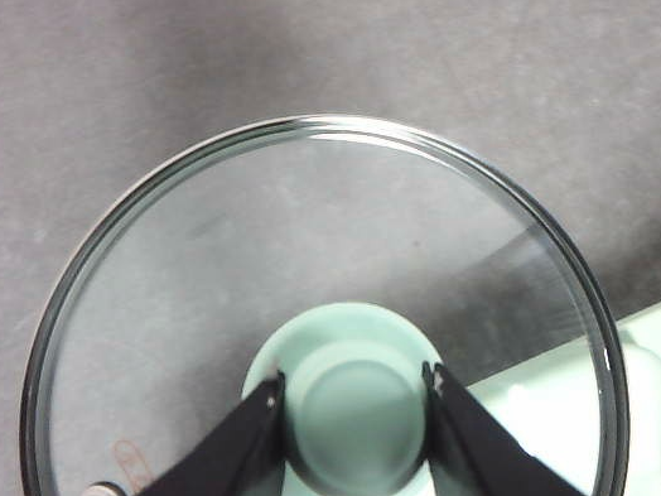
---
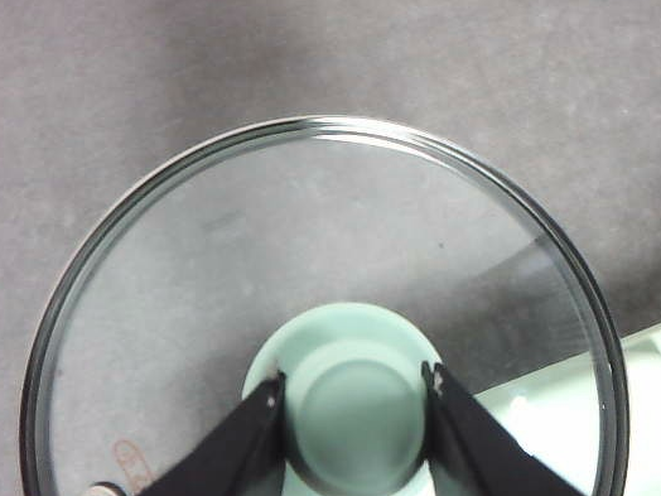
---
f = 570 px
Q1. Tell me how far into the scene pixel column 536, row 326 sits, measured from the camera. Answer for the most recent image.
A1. ~33.3 cm

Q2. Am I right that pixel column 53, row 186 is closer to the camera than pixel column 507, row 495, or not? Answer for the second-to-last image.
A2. No

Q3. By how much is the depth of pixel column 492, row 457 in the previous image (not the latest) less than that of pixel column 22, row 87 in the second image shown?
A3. 28.0 cm

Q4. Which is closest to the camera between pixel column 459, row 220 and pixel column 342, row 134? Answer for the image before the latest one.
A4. Pixel column 342, row 134

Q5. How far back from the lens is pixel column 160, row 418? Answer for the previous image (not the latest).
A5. ~32.8 cm

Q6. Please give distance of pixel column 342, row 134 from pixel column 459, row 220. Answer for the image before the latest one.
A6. ~19.0 cm

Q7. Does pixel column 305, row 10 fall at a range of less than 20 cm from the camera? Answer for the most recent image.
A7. No

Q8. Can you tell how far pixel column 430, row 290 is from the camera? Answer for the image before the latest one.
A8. ~34.6 cm

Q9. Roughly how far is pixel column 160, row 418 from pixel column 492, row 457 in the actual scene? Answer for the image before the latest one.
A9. ~28.0 cm

